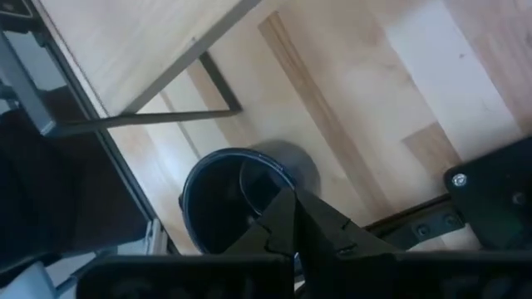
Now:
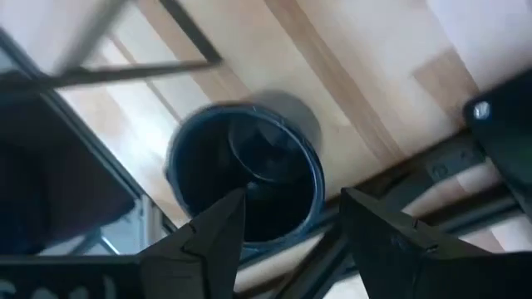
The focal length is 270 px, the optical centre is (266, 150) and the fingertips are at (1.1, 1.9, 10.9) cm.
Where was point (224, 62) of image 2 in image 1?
[243, 112]
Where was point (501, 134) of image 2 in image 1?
[477, 204]
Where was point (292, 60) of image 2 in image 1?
[300, 117]
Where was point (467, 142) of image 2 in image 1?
[448, 207]
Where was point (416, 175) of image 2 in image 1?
[400, 231]
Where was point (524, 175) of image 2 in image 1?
[500, 244]
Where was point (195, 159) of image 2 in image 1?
[207, 191]
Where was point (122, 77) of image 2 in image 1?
[161, 121]
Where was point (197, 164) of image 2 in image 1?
[207, 196]
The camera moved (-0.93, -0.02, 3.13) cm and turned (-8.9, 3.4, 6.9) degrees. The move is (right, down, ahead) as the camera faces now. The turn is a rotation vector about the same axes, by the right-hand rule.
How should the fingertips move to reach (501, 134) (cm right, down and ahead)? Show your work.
In image 1: (477, 204)
Lens distortion: small
Corrected for the turn = (477, 204) rotated by (8.9, -3.4, -6.9) degrees = (452, 137)
Disparity in x = 452 - 501 = -49 px
Pixels from centre = 452 - 266 = 186 px
Depth = (focal length · move right - pixels from centre · move ahead) / disparity = (270 · (-0.93) - 186 · 3.13) / (-49) = (-251.1 - 582.18) / (-49) = -833.28 / (-49) = 17.0 cm
Right of the camera ≈ 15.0 cm
Down from the camera ≈ -1.0 cm
Offset = (right, down, depth) - fingertips = (15.0, -1.0, 17.0) - (1.1, 1.9, 10.9) = (13.9, -2.9, 6.1) cm
Between the fingers? no
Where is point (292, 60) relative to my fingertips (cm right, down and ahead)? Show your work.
In image 1: (300, 117)
Lens distortion: small
Corrected for the turn = (300, 117) rotated by (8.9, -3.4, -6.9) degrees = (278, 71)
Disparity in x = 278 - 292 = -14 px
Pixels from centre = 278 - 266 = 12 px
Depth = (focal length · move right - pixels from centre · move ahead) / disparity = (270 · (-0.93) - 12 · 3.13) / (-14) = (-251.1 - 37.56) / (-14) = -288.66 / (-14) = 20.6 cm
Right of the camera = (x - centre x) · depth / focal length = (292 - 266) · 20.6 / 270 = 2.0 cm
Down from the camera = (y - centre y) · depth / focal length = (60 - 150) · 20.6 / 270 = -6.9 cm
Offset = (right, down, depth) - fingertips = (2.0, -6.9, 20.6) - (1.1, 1.9, 10.9) = (0.9, -8.8, 9.7) cm
Between the fingers? no
